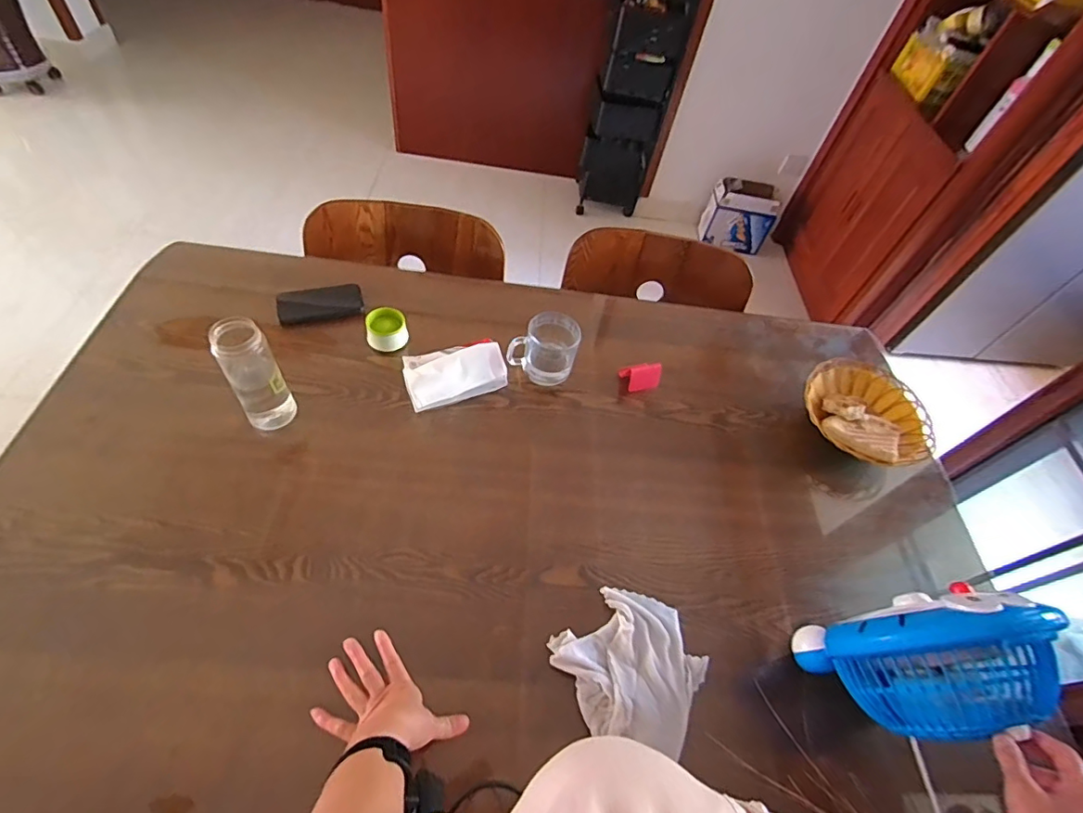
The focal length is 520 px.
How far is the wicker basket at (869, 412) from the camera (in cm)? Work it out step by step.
Endpoints: (804, 394), (933, 434)
Physical size ≈ 24.0 cm
Size in pixels = √((933 − 804)² + (434 − 394)²) = 135 px
Distance = focal length × physical size ÷ size in pixels = 520 × 24.0 ÷ 135 = 92.4 cm
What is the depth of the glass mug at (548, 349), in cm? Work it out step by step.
Endpoints: (576, 321), (529, 380)
Physical size ≈ 13.1 cm
Size in pixels = √((576 − 529)² + (380 − 321)²) = 75 px
Distance = focal length × physical size ÷ size in pixels = 520 × 13.1 ÷ 75 = 90.8 cm
